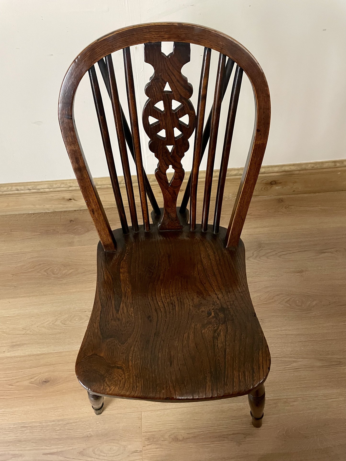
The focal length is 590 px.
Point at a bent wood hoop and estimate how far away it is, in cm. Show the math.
Location: (147, 37)
Opposite edges: (60, 118), (269, 109)
Size in pixels = sqrt((269 - 60)^2 + (118 - 109)^2) = 209 px
True size: about 39.8 cm
Distance = focal length * true size / size in pixels = 590 * 39.8 / 209 = 112.4 cm
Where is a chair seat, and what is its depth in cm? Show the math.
Location: (172, 320)
Opposite edges: (92, 311), (261, 329)
Size in pixels = sqrt((261 - 92)^2 + (329 - 311)^2) = 170 px
True size: about 34.6 cm
Distance = focal length * true size / size in pixels = 590 * 34.6 / 170 = 120.1 cm
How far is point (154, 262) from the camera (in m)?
1.313
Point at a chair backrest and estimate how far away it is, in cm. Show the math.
Location: (167, 124)
Opposite edges: (160, 22), (173, 229)
Size in pixels = sqrt((173 - 160)^2 + (229 - 22)^2) = 207 px
True size: about 41.6 cm
Distance = focal length * true size / size in pixels = 590 * 41.6 / 207 = 118.6 cm
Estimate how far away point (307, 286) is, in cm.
171.9
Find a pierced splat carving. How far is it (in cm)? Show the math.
Location: (169, 122)
Opposite edges: (160, 42), (170, 230)
Size in pixels = sqrt((170 - 160)^2 + (230 - 42)^2) = 188 px
True size: about 38.4 cm
Distance = focal length * true size / size in pixels = 590 * 38.4 / 188 = 120.5 cm
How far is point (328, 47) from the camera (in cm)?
162.3
